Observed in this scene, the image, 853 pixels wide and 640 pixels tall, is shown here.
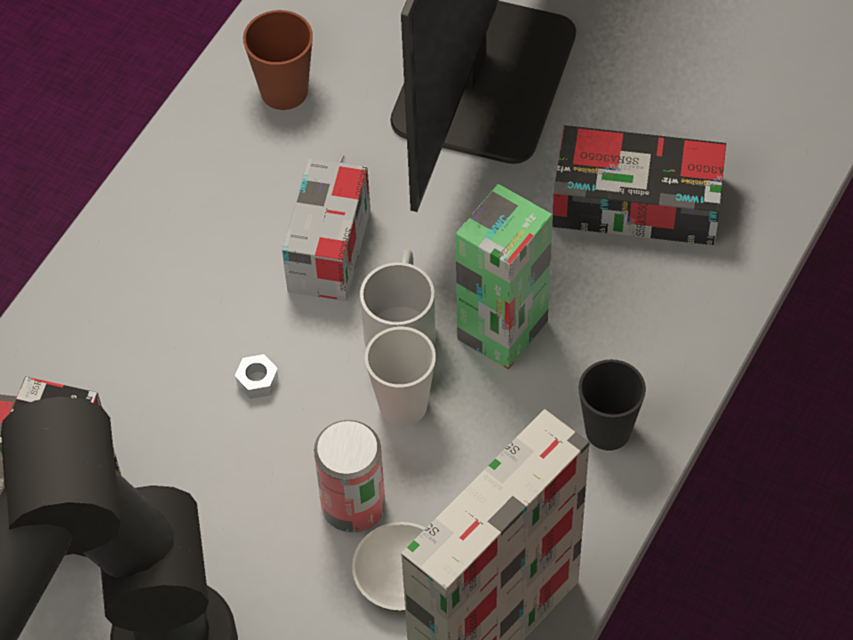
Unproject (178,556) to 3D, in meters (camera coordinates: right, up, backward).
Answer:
(-0.222, -0.211, -2.025)

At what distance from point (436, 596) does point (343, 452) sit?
271 millimetres

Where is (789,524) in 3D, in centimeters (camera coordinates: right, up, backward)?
(49.0, -27.6, -305.4)

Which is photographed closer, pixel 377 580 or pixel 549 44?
pixel 377 580

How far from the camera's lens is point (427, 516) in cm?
230.5

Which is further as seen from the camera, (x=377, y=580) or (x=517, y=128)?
(x=517, y=128)

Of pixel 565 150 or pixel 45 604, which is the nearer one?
pixel 45 604

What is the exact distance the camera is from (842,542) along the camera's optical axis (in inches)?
119.62

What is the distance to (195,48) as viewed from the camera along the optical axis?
351.9 cm

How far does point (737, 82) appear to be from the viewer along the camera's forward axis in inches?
102.13

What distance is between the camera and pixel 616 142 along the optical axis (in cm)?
247.1

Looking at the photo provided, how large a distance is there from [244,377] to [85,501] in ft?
1.745

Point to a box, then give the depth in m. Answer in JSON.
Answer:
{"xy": [503, 276], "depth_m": 2.251}

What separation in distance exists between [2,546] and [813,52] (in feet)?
3.931

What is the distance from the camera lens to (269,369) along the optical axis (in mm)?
2378

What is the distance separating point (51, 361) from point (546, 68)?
659 millimetres

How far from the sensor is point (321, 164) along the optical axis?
2443mm

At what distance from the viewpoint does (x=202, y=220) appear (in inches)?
98.73

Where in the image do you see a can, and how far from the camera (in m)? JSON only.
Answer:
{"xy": [350, 476], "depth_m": 2.195}
